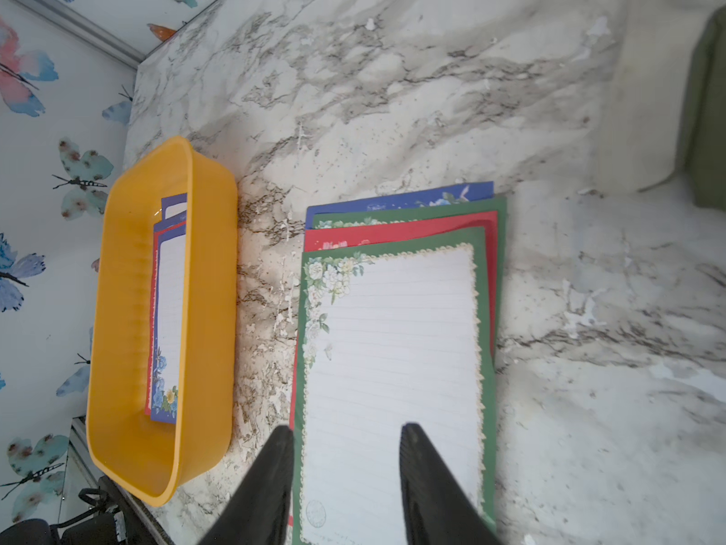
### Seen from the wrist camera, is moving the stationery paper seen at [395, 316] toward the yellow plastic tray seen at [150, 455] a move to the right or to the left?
Left

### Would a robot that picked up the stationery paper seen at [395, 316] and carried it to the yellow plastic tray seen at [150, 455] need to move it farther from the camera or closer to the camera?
Farther

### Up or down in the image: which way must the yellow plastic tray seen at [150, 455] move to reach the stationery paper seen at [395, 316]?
Up

